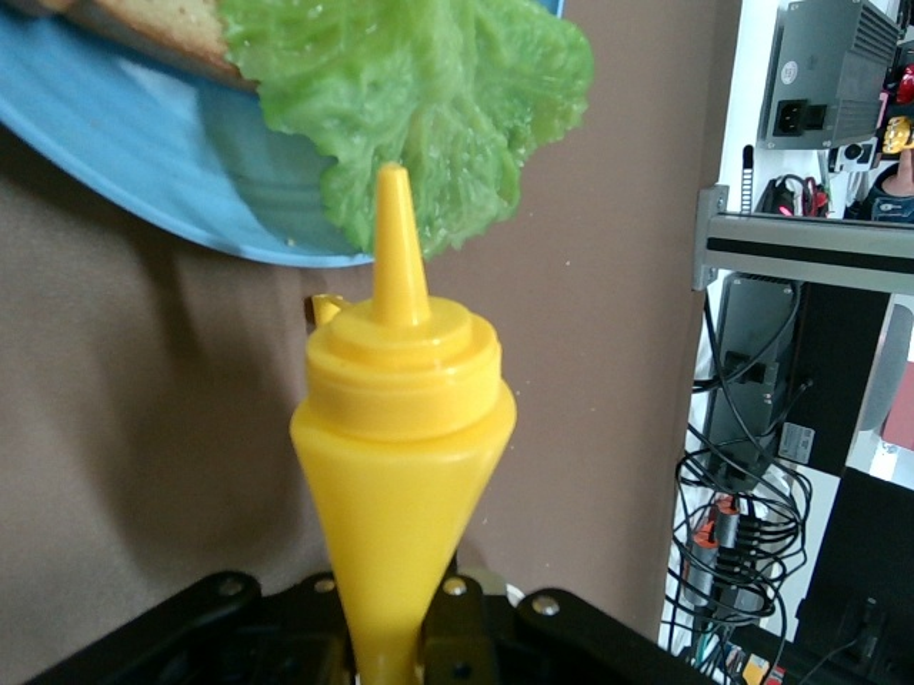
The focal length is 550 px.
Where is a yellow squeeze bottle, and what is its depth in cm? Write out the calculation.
Position in the image: (407, 413)
Edges: (307, 397), (493, 467)
Size in the image = √((493 - 307)² + (467 - 397)²) = 199 px
True size ≈ 3.6 cm
Depth = focal length · true size / size in the image = 550 · 3.6 / 199 = 9.9 cm
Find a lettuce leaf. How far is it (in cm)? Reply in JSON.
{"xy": [449, 89], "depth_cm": 14.7}
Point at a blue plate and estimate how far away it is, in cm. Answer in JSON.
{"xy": [176, 146], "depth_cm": 13.3}
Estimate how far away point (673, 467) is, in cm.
53.2
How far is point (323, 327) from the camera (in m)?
0.102
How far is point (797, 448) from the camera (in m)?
0.627
